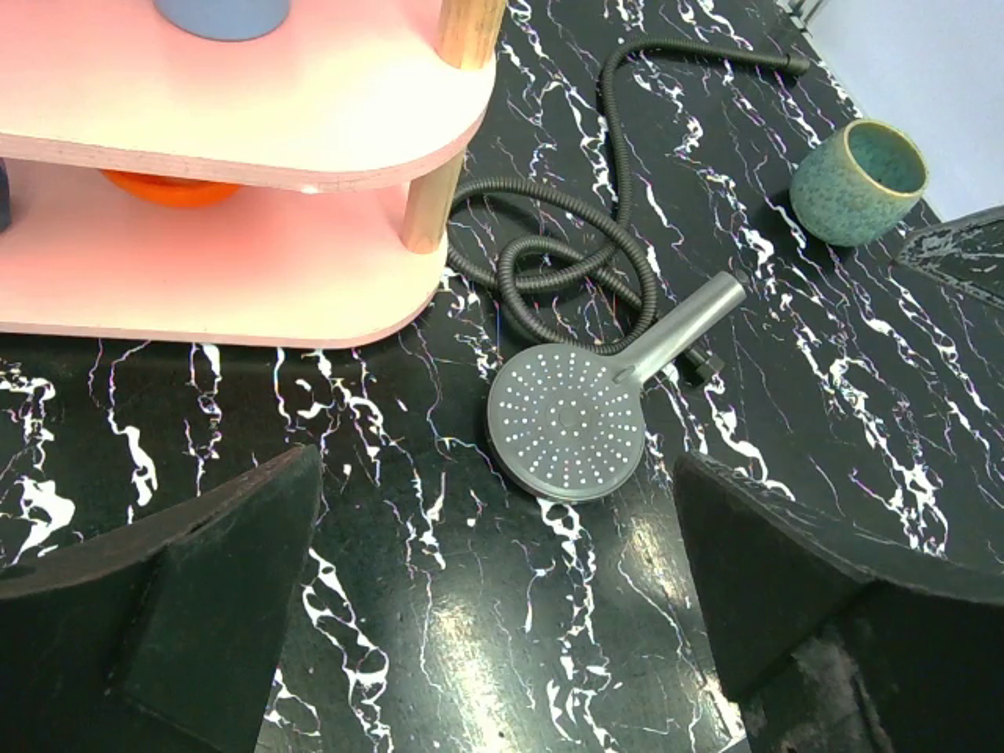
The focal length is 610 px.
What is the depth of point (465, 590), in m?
0.396
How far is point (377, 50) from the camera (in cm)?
30.1
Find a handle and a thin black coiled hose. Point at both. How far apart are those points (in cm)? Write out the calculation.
Handle: at (675, 333), depth ~ 47.3 cm
Thin black coiled hose: at (513, 286), depth ~ 47.1 cm
Gap in the image plane ~ 13.0 cm
Depth gap = 47.3 - 47.1 = 0.2 cm
Total distance = sqrt(gap in the image plane**2 + depth gap**2) = sqrt(13.0**2 + 0.2**2) = 13.0 cm
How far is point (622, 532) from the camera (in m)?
0.439
